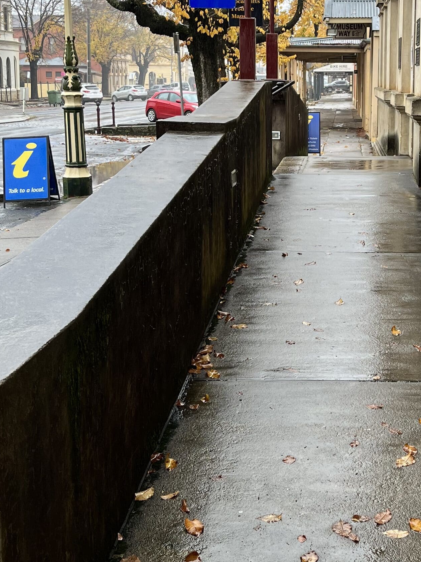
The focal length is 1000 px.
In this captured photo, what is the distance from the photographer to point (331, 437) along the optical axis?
4997 millimetres

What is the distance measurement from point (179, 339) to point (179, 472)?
110 centimetres

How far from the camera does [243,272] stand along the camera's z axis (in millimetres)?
8370

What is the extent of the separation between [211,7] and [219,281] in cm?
1539

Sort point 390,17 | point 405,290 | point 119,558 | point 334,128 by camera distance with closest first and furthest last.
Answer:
point 119,558, point 405,290, point 390,17, point 334,128

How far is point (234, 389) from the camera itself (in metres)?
5.76

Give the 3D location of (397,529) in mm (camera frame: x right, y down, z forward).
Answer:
(770, 1020, 4091)

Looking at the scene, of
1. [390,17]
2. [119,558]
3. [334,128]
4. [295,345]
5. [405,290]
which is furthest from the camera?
[334,128]

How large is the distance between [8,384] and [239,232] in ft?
20.7

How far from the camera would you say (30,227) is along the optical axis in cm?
1478

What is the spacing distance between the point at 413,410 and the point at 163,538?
68.5 inches

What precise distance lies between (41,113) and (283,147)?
47.2 m

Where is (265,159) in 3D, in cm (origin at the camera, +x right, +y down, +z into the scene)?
(70, -154, 1275)

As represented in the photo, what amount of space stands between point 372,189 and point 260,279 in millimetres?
5078

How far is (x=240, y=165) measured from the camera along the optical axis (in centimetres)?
927

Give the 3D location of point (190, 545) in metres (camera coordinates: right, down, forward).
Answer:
(-0.08, 1.06, 4.08)

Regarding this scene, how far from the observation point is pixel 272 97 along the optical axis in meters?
14.8

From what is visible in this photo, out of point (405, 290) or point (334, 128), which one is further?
point (334, 128)

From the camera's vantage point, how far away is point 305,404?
544 centimetres

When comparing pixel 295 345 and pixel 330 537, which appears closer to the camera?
pixel 330 537

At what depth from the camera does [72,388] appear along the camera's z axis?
3.42 meters

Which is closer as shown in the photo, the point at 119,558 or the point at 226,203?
the point at 119,558

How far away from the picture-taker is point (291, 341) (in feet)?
21.4
